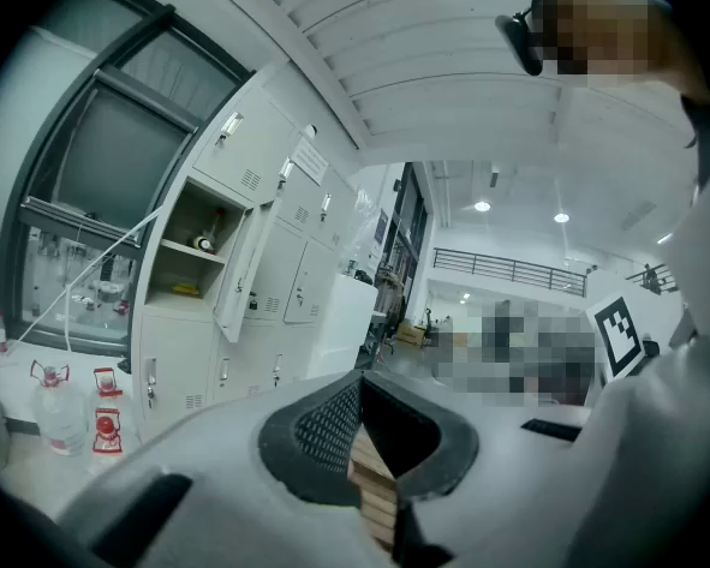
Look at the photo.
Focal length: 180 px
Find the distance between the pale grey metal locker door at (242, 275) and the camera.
18.7 in, roughly.
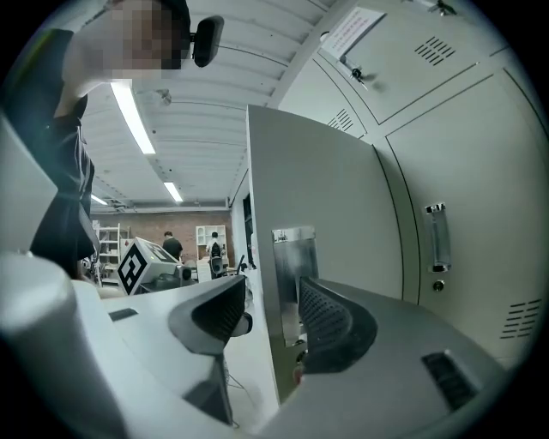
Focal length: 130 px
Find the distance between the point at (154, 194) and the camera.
116.9 in, roughly.
